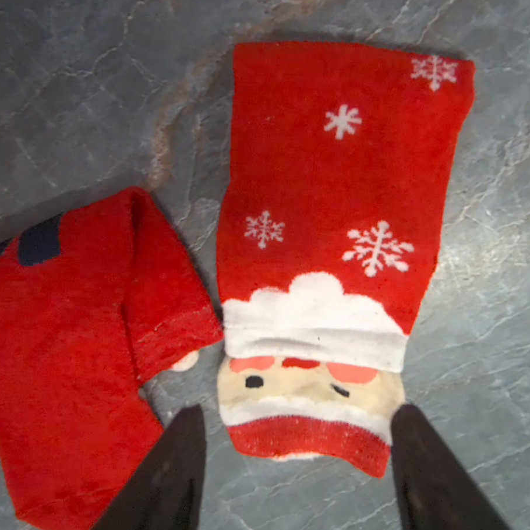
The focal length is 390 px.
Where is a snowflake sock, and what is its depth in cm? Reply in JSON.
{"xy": [349, 116], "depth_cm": 13.4}
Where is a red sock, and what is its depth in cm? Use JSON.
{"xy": [81, 308], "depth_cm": 15.3}
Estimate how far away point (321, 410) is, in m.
0.171
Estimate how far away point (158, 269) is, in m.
0.158
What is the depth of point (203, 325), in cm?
16.0
